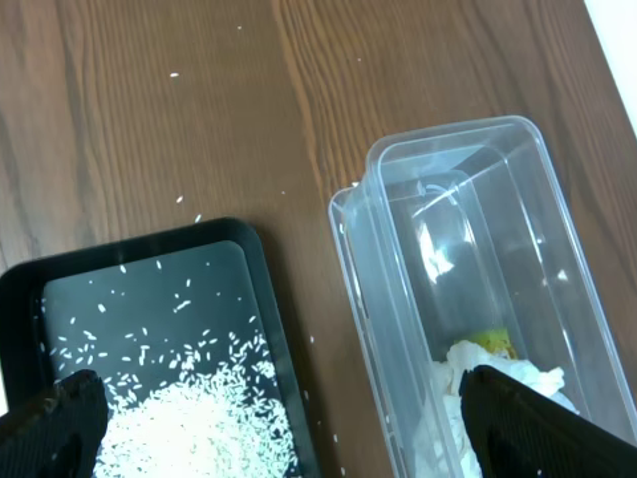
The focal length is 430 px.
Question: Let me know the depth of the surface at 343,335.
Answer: ~14.1 inches

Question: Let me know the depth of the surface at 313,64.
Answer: ~15.8 inches

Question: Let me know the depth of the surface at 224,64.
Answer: ~14.9 inches

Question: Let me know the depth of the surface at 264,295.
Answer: ~13.3 inches

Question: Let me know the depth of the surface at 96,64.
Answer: ~13.8 inches

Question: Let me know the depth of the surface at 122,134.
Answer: ~13.6 inches

